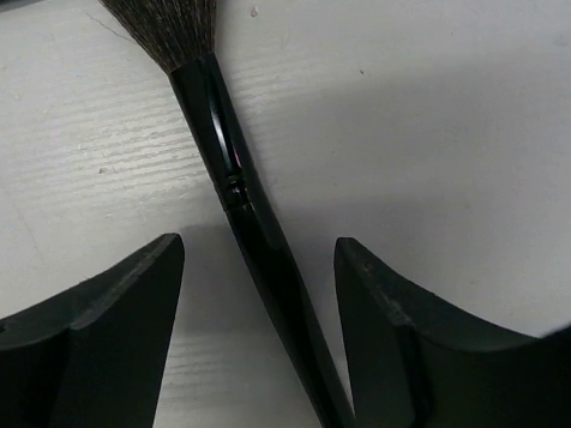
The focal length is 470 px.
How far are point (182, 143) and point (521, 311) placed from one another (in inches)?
4.86

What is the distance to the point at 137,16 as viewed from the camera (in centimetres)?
13.5

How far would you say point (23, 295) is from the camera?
0.509ft

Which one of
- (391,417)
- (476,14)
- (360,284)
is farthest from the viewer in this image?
(476,14)

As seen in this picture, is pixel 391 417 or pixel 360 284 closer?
pixel 391 417

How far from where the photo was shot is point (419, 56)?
145 millimetres

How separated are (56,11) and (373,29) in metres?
0.099

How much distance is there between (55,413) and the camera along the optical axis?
2.66 inches

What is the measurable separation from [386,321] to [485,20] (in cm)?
10.8

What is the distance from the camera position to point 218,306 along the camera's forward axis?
15.6 centimetres

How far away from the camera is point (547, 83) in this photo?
14.6cm

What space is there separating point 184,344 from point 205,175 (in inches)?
2.25

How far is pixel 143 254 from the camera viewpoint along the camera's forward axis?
12.3 centimetres

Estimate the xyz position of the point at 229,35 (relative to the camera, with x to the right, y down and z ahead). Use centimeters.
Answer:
(-1.7, -5.6, 14.3)

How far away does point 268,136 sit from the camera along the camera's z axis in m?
0.148

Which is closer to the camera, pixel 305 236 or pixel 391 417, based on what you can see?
pixel 391 417

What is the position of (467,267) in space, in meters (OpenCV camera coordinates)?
(0.059, 0.018, 0.154)

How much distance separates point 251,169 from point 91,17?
0.229 ft

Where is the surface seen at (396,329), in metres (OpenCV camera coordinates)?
(0.018, 0.019, 0.079)

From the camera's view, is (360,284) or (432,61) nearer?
(360,284)

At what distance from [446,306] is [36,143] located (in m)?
0.131

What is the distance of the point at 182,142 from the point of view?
148 millimetres

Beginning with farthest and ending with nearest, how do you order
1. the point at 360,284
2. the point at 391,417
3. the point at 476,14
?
the point at 476,14 → the point at 360,284 → the point at 391,417
